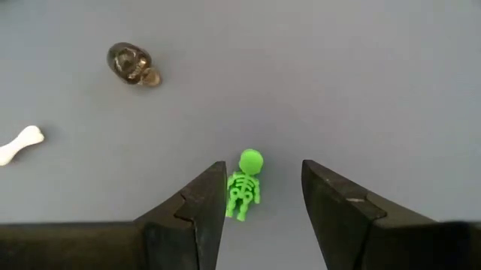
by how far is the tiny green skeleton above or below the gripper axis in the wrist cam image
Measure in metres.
down by 0.009m
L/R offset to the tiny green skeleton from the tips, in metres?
left by 0.009m
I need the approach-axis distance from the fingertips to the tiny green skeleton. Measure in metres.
0.007m
